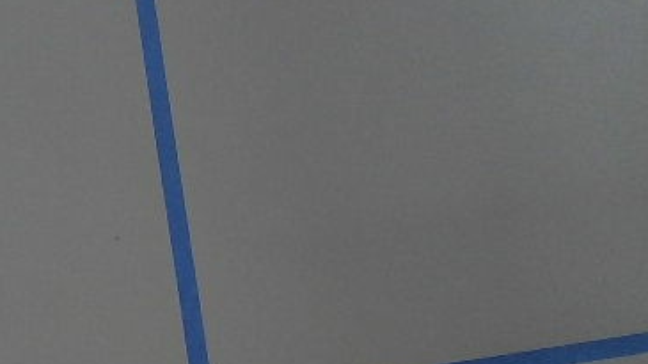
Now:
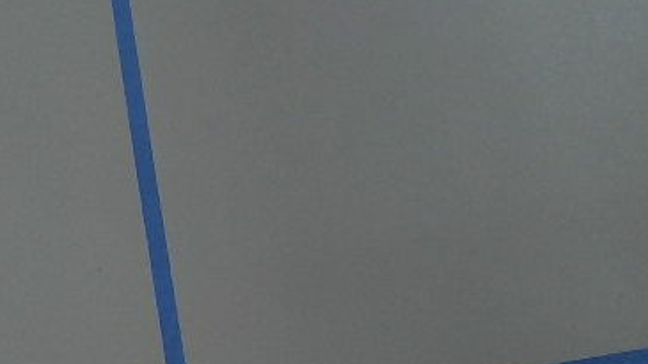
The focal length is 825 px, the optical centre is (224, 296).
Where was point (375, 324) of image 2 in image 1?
[401, 298]
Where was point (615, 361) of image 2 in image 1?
[646, 340]
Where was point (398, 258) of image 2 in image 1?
[425, 231]
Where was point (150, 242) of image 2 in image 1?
[169, 210]
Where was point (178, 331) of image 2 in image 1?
[197, 302]
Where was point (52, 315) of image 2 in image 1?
[67, 284]
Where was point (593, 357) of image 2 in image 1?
[624, 336]
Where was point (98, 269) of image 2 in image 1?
[115, 237]
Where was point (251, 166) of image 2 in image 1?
[274, 133]
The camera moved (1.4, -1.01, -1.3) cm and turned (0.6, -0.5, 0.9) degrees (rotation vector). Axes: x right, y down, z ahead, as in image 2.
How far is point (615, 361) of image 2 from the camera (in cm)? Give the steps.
Match in image 1: (646, 340)
Lens distortion: small
Corrected for the turn = (646, 340) rotated by (-0.6, 0.5, -0.9) degrees = (656, 342)
Parallax in x = 656 - 615 = 41 px
Pixels from centre = 656 - 224 = 432 px
Depth = (focal length × move right - pixels from centre × move ahead) / parallax = (825 × 1.4 - 432 × (-1.3)) / 41 = (1155 - (-561.6)) / 41 = 1716.6 / 41 = 41.9 cm
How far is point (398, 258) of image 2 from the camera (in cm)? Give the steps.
Match in image 1: (425, 231)
Lens distortion: small
Corrected for the turn = (425, 231) rotated by (-0.6, 0.5, -0.9) degrees = (432, 236)
Parallax in x = 432 - 398 = 34 px
Pixels from centre = 432 - 224 = 208 px
Depth = (focal length × move right - pixels from centre × move ahead) / parallax = (825 × 1.4 - 208 × (-1.3)) / 34 = (1155 - (-270.4)) / 34 = 1425.4 / 34 = 41.9 cm
